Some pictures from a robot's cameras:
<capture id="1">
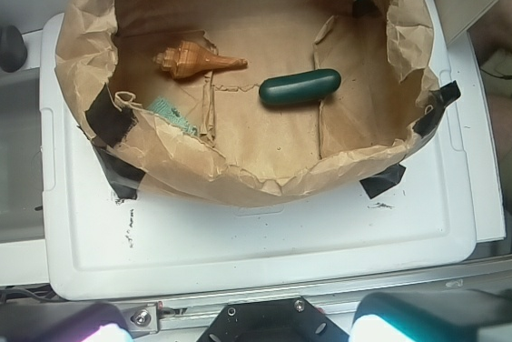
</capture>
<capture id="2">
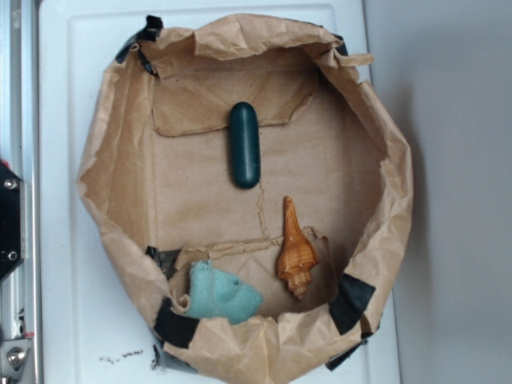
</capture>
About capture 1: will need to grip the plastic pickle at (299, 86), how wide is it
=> 0.028 m
